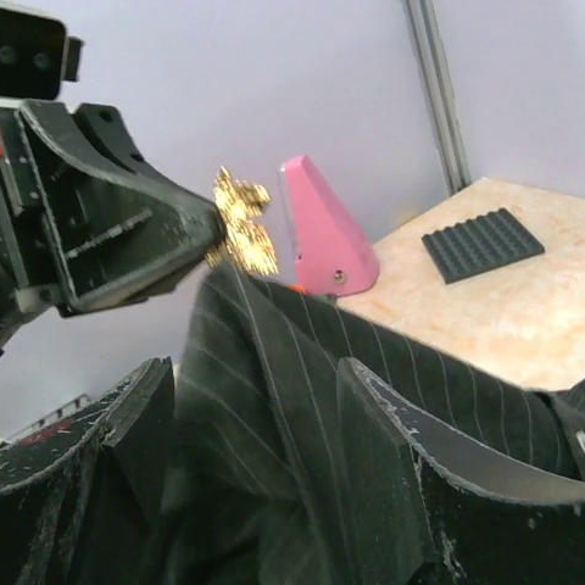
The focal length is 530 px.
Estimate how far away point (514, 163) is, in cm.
81.7
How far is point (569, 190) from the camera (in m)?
0.751
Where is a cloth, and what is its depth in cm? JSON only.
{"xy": [271, 340], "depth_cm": 17.1}
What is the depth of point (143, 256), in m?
0.220
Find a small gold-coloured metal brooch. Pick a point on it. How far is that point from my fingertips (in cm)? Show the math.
Where the fingertips would meet: pixel (252, 369), depth ≈ 14.9 cm
Small gold-coloured metal brooch: pixel (241, 198), depth ≈ 18.7 cm
Ahead = object depth - fingertip depth = 18.7 - 14.9 = 3.8 cm
Right of the fingertips ≈ -0.5 cm
Down from the fingertips ≈ -5.5 cm
Total distance = sqrt(ahead^2 + right^2 + down^2) = sqrt(3.8^2 + (-0.5)^2 + (-5.5)^2) = 6.7 cm
